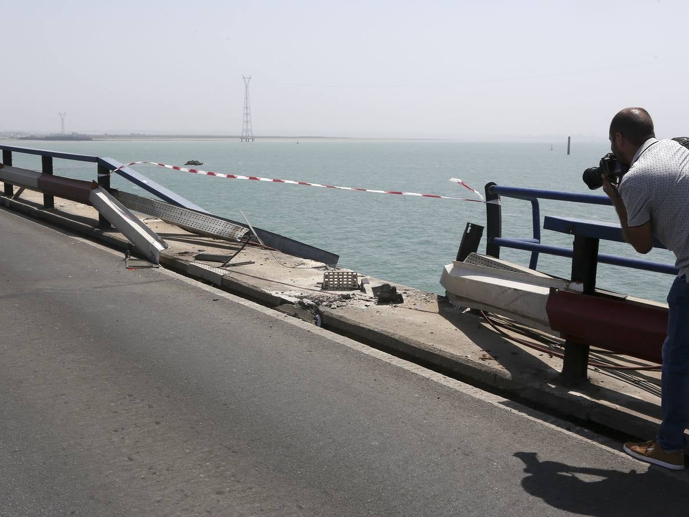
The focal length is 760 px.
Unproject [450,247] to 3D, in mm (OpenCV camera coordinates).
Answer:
(4193, -420, 30019)

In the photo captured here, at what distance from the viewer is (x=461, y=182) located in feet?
28.2

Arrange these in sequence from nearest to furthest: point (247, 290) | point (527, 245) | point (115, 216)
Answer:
point (527, 245) → point (247, 290) → point (115, 216)

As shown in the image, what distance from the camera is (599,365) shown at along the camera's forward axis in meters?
5.62

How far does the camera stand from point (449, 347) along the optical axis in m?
6.03

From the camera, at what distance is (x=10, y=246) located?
10867mm

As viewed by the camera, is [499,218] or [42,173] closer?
[499,218]

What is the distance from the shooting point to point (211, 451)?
13.9 feet

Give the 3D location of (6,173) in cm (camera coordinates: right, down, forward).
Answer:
(-682, -172, 1512)

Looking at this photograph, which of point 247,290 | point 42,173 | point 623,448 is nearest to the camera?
point 623,448

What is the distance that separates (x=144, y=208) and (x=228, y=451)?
27.6 feet

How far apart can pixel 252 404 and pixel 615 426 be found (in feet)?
7.56

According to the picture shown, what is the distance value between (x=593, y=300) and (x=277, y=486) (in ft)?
8.09

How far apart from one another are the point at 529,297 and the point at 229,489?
289 centimetres

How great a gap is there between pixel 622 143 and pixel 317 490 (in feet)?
8.02

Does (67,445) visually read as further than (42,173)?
No

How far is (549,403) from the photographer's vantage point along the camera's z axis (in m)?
5.08

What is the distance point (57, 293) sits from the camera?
26.4 ft

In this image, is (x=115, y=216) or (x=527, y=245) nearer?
(x=527, y=245)

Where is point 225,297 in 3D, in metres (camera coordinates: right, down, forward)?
(-1.28, 0.42, 8.11)

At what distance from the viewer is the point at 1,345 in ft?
20.0

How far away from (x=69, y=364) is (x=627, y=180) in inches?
163

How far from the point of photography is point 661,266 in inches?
210
